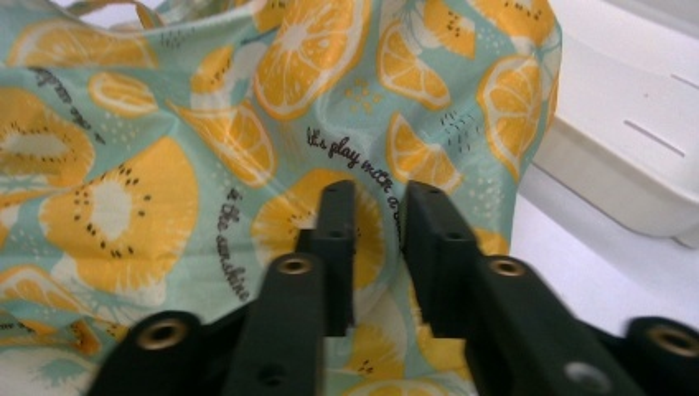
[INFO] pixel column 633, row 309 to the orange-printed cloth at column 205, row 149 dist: 19.2 cm
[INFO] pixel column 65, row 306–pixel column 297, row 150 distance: 8.6 cm
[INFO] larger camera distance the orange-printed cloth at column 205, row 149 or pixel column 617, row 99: pixel column 617, row 99
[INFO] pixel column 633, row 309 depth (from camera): 15.8 cm
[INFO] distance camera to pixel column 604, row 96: 22.6 cm
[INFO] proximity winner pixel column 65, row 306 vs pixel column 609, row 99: pixel column 65, row 306
